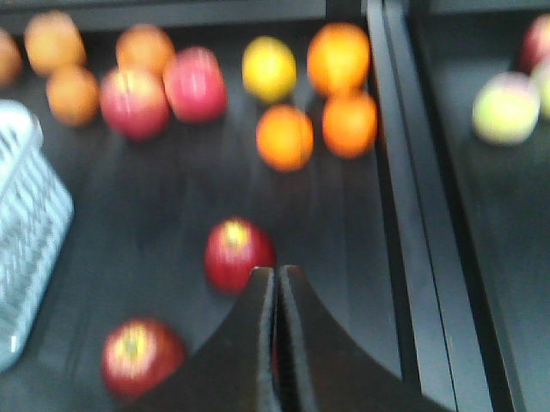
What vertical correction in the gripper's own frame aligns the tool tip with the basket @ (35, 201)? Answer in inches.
Shift 4.0 in down.

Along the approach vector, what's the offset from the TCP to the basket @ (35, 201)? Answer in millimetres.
324 mm from the fingertips.

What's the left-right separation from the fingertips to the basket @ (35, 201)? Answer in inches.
Close to 10.0 in left.

